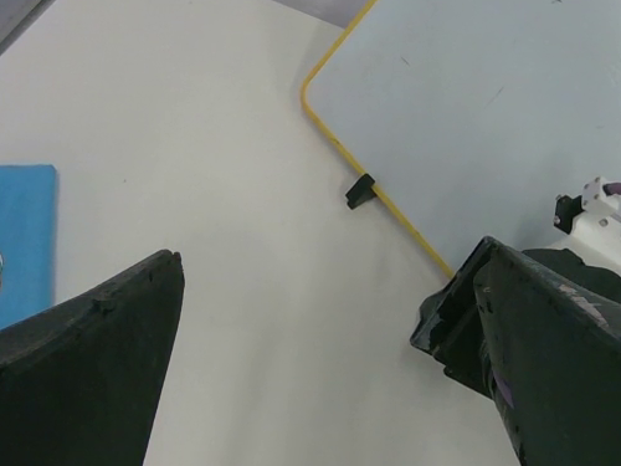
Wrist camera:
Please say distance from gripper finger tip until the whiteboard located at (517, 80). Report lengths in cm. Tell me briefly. The whiteboard located at (517, 80) is located 35.8 centimeters from the end effector's fingertips.
